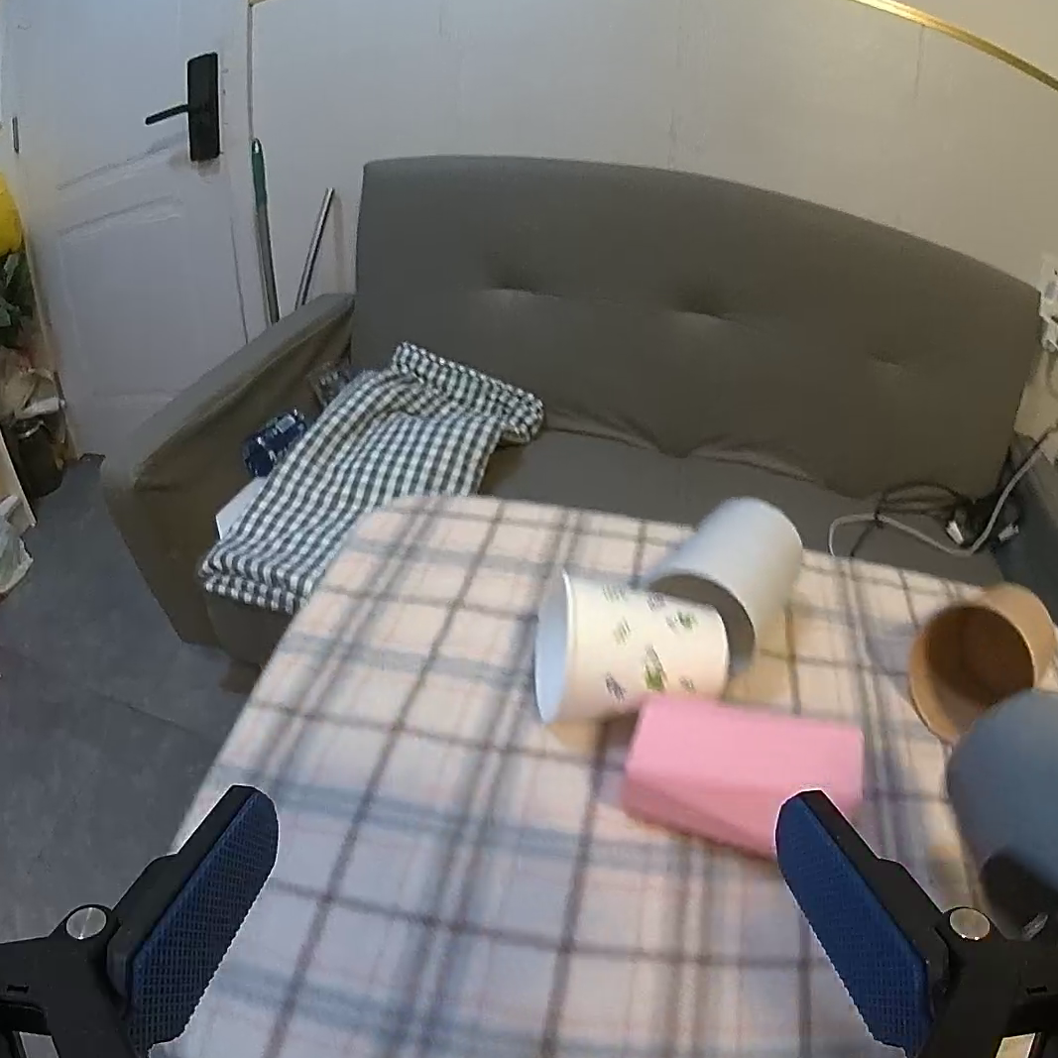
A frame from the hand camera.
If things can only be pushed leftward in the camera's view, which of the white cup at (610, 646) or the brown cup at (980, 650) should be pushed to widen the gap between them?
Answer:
The white cup
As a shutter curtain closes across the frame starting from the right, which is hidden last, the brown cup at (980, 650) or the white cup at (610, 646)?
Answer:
The white cup
